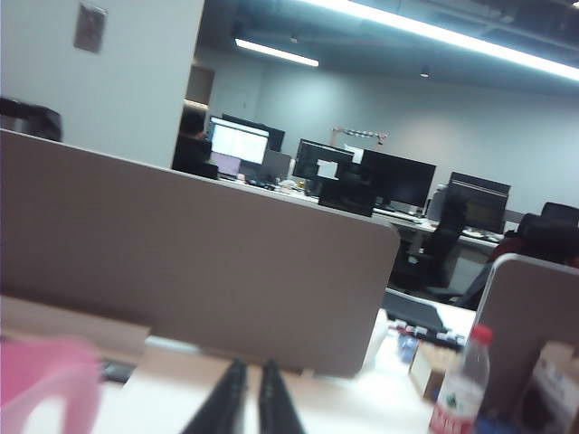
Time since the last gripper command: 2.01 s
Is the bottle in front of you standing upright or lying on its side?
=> The bottle is standing upright.
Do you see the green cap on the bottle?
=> No, the bottle's cap is red.
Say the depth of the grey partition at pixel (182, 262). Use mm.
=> 786 mm
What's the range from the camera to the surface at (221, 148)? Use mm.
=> 3789 mm
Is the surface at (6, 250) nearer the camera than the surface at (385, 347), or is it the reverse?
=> the surface at (6, 250)
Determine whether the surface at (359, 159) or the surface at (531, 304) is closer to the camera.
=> the surface at (531, 304)
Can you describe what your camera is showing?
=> I see an office with low partitions between desks, several computer monitors in the background, a bottle at the lower right and bright strip lights on the ceiling.
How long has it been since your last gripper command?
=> 2.01 s
